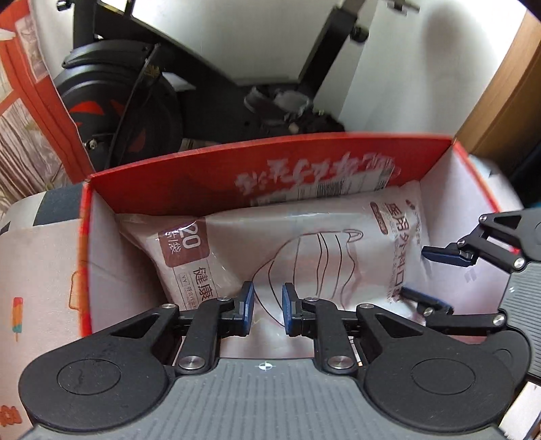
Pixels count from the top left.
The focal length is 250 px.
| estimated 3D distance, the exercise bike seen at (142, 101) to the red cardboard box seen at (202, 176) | 20.4 inches |
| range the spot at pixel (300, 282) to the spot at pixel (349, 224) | 2.1 inches |
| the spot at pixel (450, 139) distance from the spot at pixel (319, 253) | 6.7 inches |
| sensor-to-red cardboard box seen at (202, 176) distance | 5.8 inches |
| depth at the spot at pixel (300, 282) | 6.5 inches |
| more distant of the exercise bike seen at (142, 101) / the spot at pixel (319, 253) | the exercise bike seen at (142, 101) |
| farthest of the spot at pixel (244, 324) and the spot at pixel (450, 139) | the spot at pixel (450, 139) |
